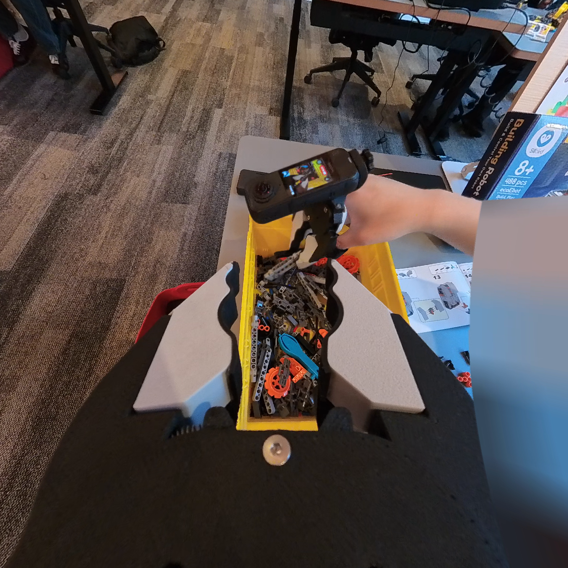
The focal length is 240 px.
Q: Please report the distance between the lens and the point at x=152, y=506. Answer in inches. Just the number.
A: 1.7
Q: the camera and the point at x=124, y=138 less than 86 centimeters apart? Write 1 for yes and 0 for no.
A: 0
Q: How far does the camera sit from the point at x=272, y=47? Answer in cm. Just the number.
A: 240.7
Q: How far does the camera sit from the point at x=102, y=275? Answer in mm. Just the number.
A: 1131
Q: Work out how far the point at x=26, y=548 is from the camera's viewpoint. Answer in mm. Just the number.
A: 42
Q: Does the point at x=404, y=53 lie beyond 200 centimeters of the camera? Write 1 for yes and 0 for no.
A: 1
